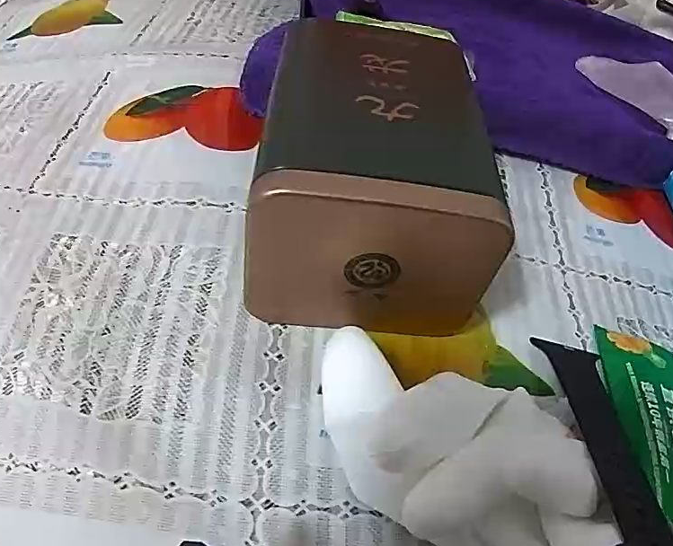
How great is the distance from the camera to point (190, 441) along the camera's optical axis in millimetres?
162

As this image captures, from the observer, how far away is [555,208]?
26.7 centimetres

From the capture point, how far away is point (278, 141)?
0.549 feet

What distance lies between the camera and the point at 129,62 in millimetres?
299

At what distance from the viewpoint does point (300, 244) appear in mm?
167

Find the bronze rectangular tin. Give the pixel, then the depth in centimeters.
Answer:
[375, 182], 15.9 centimeters

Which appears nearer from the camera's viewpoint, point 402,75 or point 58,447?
point 58,447

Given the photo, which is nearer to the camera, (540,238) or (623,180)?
(540,238)

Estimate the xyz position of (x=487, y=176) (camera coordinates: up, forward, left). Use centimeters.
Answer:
(3.2, 17.0, -4.6)

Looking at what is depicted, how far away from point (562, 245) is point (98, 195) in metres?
0.214

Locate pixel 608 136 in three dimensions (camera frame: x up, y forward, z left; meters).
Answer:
(0.081, 0.269, -0.142)

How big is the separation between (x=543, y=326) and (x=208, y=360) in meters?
0.133

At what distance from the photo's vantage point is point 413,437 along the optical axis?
0.142 m

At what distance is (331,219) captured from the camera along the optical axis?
15.9 centimetres

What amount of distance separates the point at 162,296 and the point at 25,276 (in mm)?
60

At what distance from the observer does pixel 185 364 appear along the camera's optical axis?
18.0 cm

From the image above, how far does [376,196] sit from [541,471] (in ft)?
0.293

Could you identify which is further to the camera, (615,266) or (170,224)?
(615,266)
